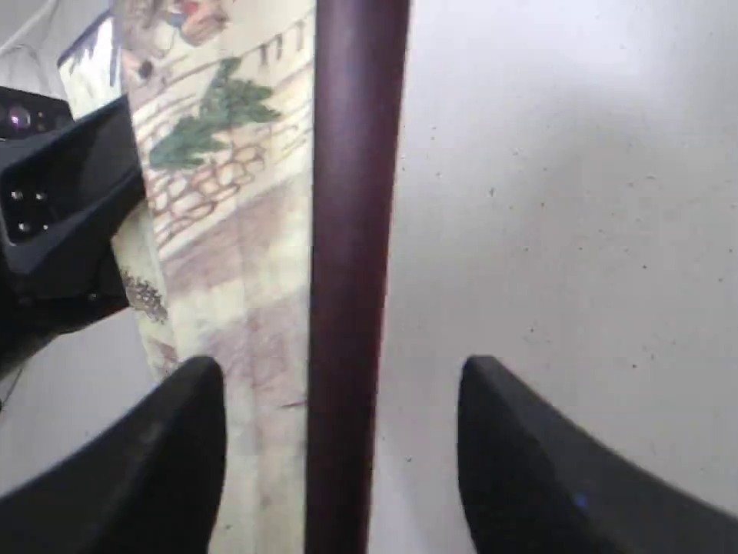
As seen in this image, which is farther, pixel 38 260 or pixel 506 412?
pixel 38 260

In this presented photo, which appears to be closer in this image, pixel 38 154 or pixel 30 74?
pixel 38 154

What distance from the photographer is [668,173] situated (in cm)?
21.3

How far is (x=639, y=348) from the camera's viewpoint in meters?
0.223

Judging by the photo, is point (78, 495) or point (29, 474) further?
point (29, 474)

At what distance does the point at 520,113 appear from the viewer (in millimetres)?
248

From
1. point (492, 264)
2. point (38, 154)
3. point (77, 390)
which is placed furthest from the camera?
point (77, 390)

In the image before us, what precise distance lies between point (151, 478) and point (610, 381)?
7.13 inches

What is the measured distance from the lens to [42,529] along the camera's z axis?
6.4 centimetres

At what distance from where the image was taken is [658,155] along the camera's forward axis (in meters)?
0.214

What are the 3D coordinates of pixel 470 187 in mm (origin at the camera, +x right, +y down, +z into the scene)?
(39, -34, 263)

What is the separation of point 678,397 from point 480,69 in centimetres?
13.3

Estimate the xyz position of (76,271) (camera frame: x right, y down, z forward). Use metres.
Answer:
(-0.084, -0.002, 0.196)

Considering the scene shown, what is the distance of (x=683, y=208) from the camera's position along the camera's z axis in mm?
212

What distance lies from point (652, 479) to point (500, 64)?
202 mm

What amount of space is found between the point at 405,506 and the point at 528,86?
0.174 m

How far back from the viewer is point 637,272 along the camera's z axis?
222 millimetres

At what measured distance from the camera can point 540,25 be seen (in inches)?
9.55

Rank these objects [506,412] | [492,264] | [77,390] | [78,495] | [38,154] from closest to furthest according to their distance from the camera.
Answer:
[78,495]
[506,412]
[38,154]
[492,264]
[77,390]

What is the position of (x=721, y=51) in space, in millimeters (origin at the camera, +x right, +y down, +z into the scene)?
(100, -64, 200)

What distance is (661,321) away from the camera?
21.8cm

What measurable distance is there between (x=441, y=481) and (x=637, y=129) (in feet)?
0.495

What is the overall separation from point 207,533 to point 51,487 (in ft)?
0.129
